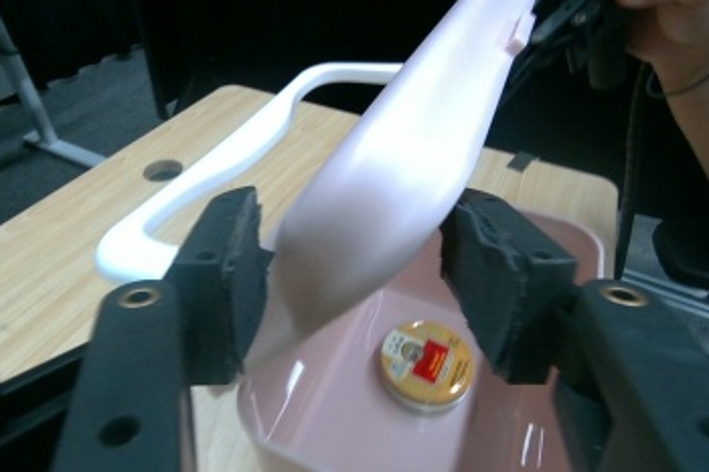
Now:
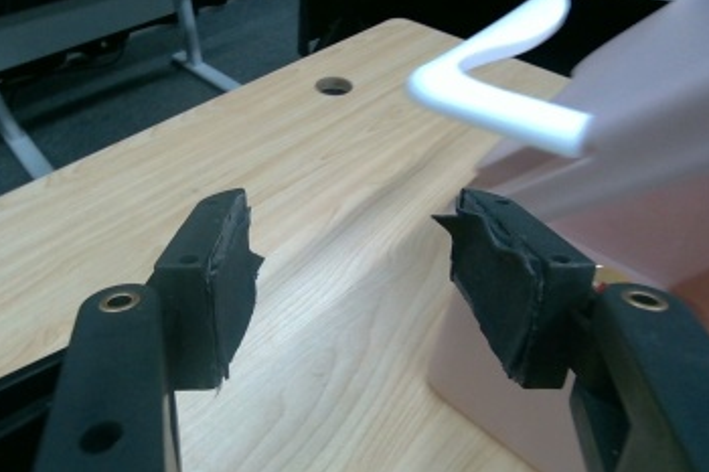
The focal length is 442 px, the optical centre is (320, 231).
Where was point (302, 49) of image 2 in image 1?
[162, 113]
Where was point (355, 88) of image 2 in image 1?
[186, 168]
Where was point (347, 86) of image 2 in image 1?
[179, 166]
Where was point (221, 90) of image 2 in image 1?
[83, 166]
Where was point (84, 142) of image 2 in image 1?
out of view
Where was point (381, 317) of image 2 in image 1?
[220, 432]
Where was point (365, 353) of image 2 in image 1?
out of view
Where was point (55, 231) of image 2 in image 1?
out of view
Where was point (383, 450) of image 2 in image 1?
out of view
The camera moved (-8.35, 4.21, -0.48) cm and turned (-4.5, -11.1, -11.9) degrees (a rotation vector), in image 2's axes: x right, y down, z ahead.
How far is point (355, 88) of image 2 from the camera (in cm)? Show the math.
Same point in image 1: (186, 168)
Lens distortion: small
With the camera's turn undone = (186, 168) rotated by (4.5, 11.1, 11.9) degrees = (292, 118)
Parallax in x = 292 - 355 = -63 px
Pixels from centre = 292 - 320 = -28 px
Depth = (focal length * move right - pixels from centre * move ahead) / parallax = (442 * (-8.35) - (-28) * (-0.48)) / (-63) = (-3690.7 - 13.44) / (-63) = -3704.14 / (-63) = 58.8 cm
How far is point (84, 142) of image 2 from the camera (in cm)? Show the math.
Same point in image 1: out of view, so can't triangulate
Depth: about 156.2 cm
